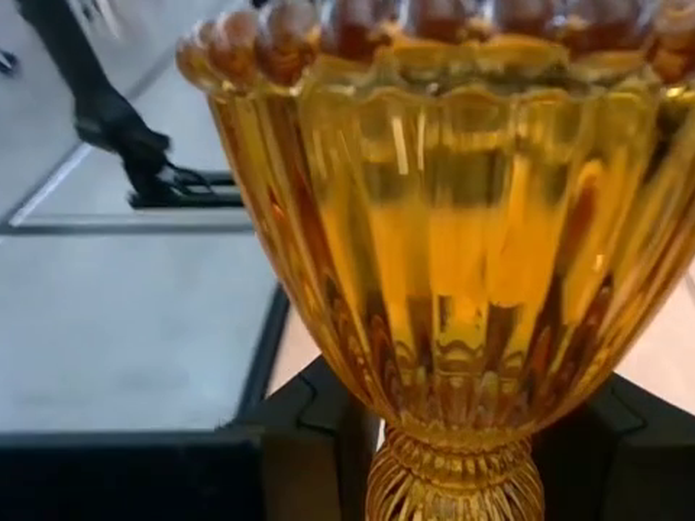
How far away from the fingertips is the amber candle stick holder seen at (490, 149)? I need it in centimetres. 6.8
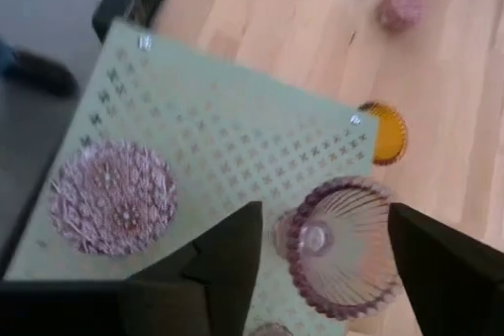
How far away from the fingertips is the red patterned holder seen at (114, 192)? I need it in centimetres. 12.4
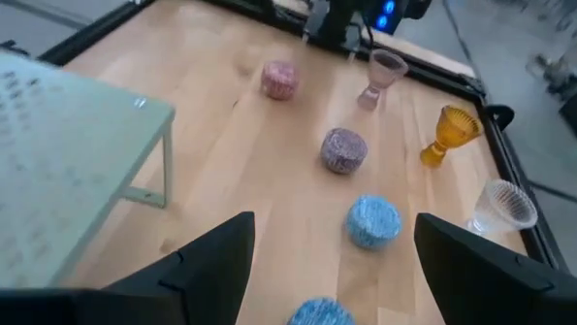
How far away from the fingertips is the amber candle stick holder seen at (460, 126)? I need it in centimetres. 42.2
